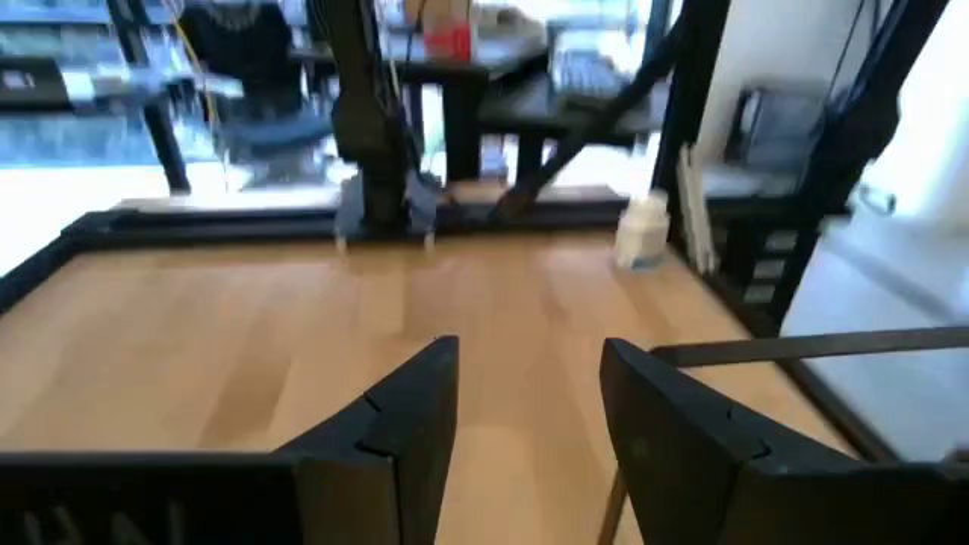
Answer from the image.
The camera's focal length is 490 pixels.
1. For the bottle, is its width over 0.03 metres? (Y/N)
Y.
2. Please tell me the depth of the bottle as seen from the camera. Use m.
0.526 metres.
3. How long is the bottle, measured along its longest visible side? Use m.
0.085 metres.
